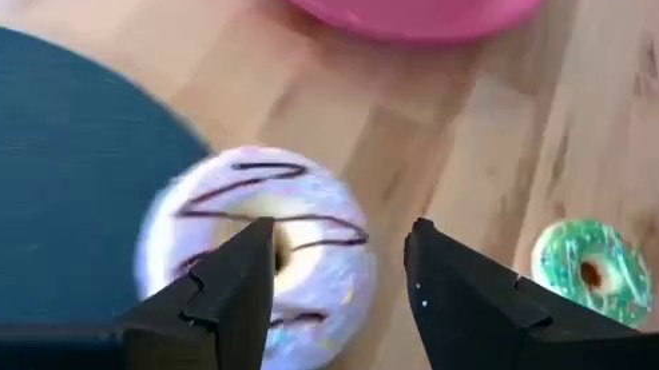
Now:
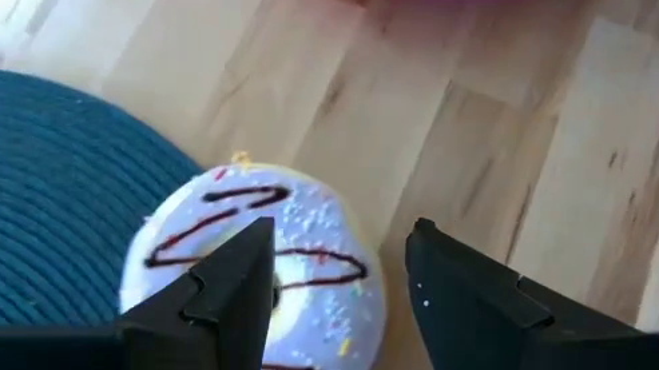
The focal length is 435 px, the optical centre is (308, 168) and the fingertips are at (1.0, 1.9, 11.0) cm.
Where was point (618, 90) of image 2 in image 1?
[494, 123]
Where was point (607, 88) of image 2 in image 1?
[486, 122]
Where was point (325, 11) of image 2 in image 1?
[279, 36]
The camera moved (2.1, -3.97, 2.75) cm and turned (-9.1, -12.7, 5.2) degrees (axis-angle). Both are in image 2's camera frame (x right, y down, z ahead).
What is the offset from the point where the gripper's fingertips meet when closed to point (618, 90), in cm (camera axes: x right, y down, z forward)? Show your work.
In image 1: (494, 123)
Lens distortion: small
With the camera's turn undone = (494, 123) rotated by (9.1, 12.7, -5.2) degrees = (623, 15)
Disparity in y = 15 - 90 = -75 px
Pixels from centre = 15 - 168 = -153 px
Depth = (focal length * move down - pixels from centre * move ahead) / disparity = (435 * (-3.97) - (-153) * 2.75) / (-75) = (-1726.95 - (-420.75)) / (-75) = -1306.2 / (-75) = 17.4 cm
Right of the camera: about 12.6 cm
Down from the camera: about -3.2 cm
Offset = (right, down, depth) - fingertips = (12.6, -3.2, 17.4) - (1.0, 1.9, 11.0) = (11.6, -5.1, 6.4) cm
Between the fingers? no
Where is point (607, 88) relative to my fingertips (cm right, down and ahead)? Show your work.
In image 1: (486, 122)
Lens distortion: small
With the camera's turn undone = (486, 122) rotated by (9.1, 12.7, -5.2) degrees = (612, 15)
Disparity in y = 15 - 88 = -73 px
Pixels from centre = 15 - 168 = -153 px
Depth = (focal length * move down - pixels from centre * move ahead) / disparity = (435 * (-3.97) - (-153) * 2.75) / (-73) = (-1726.95 - (-420.75)) / (-73) = -1306.2 / (-73) = 17.9 cm
Right of the camera: about 12.5 cm
Down from the camera: about -3.3 cm
Offset = (right, down, depth) - fingertips = (12.5, -3.3, 17.9) - (1.0, 1.9, 11.0) = (11.5, -5.2, 6.9) cm
Between the fingers? no
